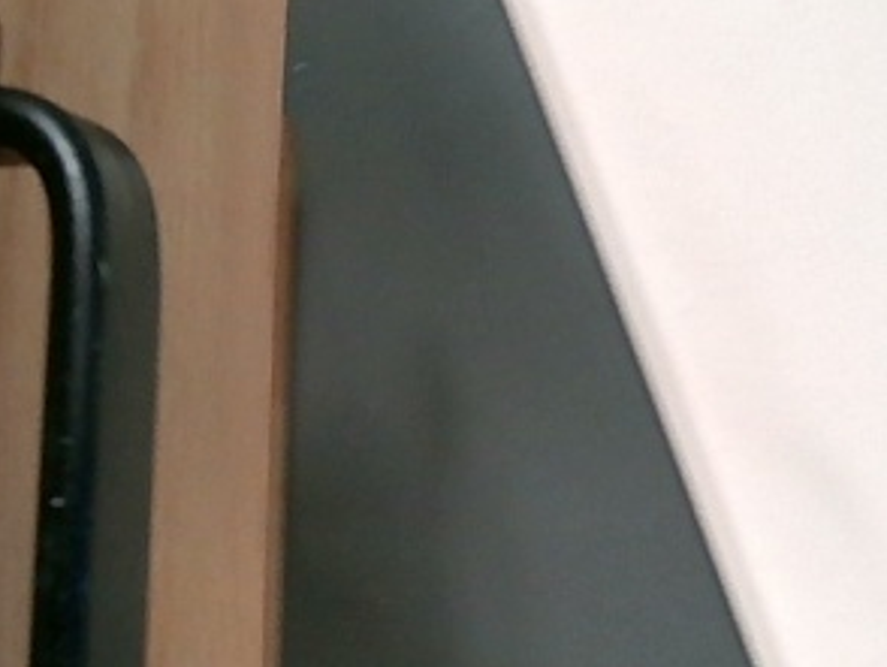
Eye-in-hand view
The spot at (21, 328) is 9.4 inches above the table.
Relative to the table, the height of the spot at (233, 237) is 6.4 inches.
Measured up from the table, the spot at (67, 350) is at 10.7 inches.
